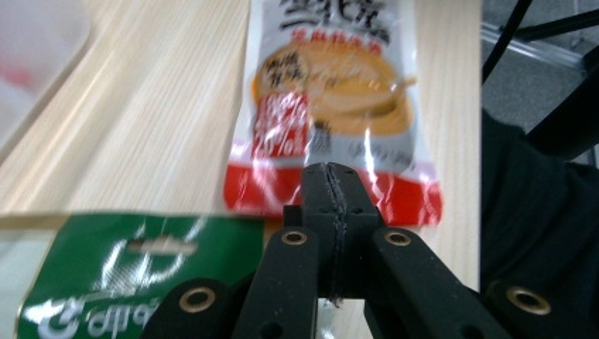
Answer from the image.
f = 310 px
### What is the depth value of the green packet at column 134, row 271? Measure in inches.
Around 4.2 inches.

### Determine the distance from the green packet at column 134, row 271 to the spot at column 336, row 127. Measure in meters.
Somewhere around 0.093 meters.

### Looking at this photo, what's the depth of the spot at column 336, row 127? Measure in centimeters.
It's roughly 12.8 centimeters from the lens.

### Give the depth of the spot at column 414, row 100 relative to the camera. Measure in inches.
Its depth is about 6.3 inches.

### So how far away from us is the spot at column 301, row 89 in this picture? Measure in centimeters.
Roughly 13.4 centimeters.

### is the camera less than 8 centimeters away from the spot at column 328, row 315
no

